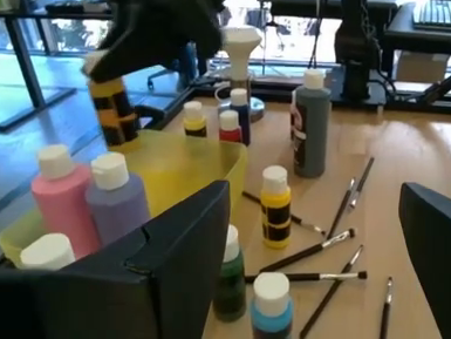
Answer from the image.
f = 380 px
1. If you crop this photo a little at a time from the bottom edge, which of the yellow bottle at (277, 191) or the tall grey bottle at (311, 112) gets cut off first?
The yellow bottle
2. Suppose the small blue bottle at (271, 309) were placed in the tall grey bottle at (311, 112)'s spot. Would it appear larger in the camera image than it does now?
No
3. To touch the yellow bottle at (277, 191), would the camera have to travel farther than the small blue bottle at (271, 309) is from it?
Yes
